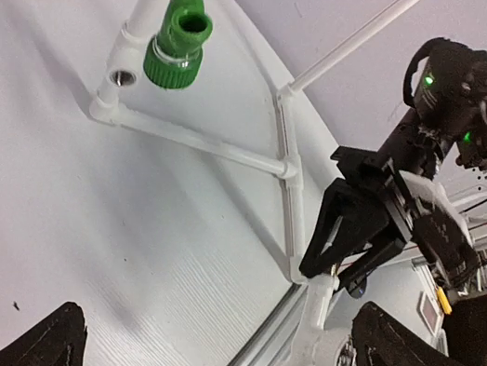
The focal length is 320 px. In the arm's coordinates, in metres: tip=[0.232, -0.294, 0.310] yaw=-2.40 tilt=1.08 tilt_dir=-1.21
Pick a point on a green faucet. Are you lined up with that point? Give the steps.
Green faucet: at (184, 43)
Going straight down, the gripper lands at: (71, 311)
Gap right in the picture ≈ -0.019 m, ignoring height (the point only appears right of the landing spot because of the viewpoint)
Gap up in the picture ≈ 0.126 m
Picture right, in the arm's axes = (cos(yaw), sin(yaw)) = (cos(-2.40), sin(-2.40)) = (-0.737, -0.675)
Picture up, in the arm's axes = (-sin(yaw), cos(yaw)) = (0.675, -0.737)
Move = gap right × picture right + gap up × picture up = -0.019 × (-0.737, -0.675) + 0.126 × (0.675, -0.737) = (0.099, -0.080) m
New position = tip + move = (0.232, -0.294) + (0.099, -0.080) = (0.331, -0.374) m
Distance to move = √(0.099² + (-0.080)²) = 0.127 m
Lined up (within 0.02 m)? 0.127 ≥ 0.02, so no
